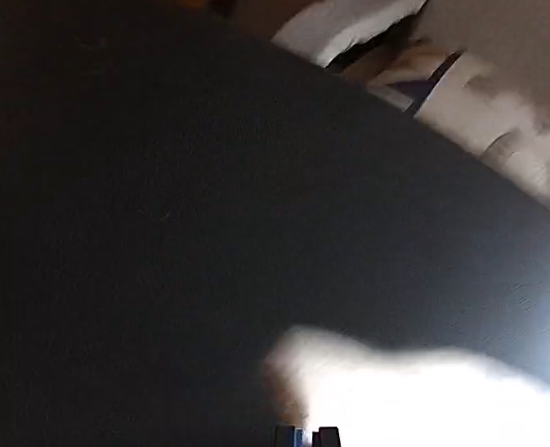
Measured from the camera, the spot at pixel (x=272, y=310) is 9.2 inches away.
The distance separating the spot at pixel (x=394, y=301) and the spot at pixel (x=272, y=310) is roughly 2.7 inches.
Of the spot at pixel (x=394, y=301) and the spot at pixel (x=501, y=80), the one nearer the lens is the spot at pixel (x=394, y=301).
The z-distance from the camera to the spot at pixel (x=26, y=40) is 14.0 inches.
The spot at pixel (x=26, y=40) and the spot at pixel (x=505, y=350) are 16.2 inches apart.
